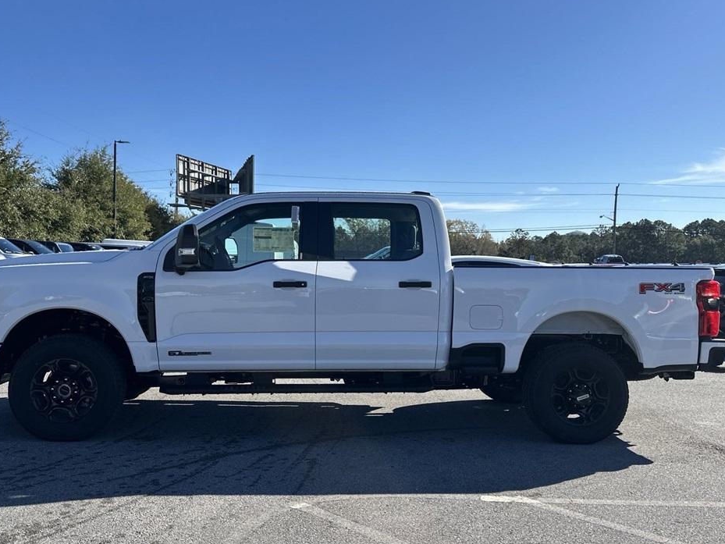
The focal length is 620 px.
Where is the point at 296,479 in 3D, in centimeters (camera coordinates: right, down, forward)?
(-47, 147, 438)

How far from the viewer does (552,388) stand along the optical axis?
5.28 metres

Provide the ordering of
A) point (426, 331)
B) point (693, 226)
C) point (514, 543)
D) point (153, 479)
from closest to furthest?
1. point (514, 543)
2. point (153, 479)
3. point (426, 331)
4. point (693, 226)

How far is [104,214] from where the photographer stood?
40084mm

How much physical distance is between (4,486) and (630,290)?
4.96 m

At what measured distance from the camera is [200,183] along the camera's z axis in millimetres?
30654

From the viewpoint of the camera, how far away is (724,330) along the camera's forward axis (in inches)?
454

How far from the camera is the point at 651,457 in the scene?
5121mm

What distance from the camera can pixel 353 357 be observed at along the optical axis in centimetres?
514

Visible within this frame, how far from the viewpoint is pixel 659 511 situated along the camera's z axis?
13.1 feet

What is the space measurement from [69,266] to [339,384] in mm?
2449

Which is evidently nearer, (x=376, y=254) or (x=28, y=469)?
(x=28, y=469)

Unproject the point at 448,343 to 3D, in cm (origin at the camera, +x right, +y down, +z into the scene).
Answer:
(72, 59, 519)

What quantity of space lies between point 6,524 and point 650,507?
13.1 ft

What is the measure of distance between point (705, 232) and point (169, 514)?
81.4 m

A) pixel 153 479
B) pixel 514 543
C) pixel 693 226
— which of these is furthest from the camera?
pixel 693 226

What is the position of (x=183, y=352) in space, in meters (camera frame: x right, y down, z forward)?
(-1.46, 0.66, 5.05)

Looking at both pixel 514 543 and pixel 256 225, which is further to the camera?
pixel 256 225

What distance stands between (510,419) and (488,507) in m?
2.38

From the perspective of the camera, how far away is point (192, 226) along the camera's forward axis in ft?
16.1

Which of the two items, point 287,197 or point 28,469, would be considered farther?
point 287,197

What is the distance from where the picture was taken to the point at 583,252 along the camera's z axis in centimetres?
7681

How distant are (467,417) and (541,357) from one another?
1.31 meters
